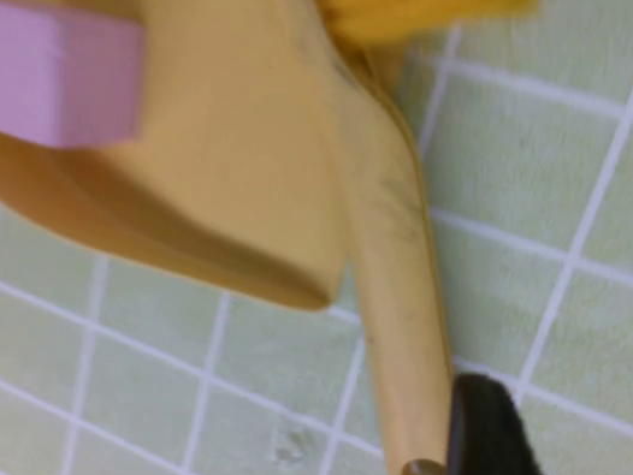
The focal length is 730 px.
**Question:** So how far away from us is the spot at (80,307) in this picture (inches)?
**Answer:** 10.7 inches

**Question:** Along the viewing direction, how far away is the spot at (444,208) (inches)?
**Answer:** 8.7 inches

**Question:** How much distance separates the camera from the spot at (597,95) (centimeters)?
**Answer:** 20.3 centimeters

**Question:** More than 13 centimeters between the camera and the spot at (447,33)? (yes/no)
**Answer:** Yes

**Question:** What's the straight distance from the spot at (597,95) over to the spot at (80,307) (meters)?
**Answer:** 0.191 meters

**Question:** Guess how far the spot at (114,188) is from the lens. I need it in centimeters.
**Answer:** 25.5 centimeters

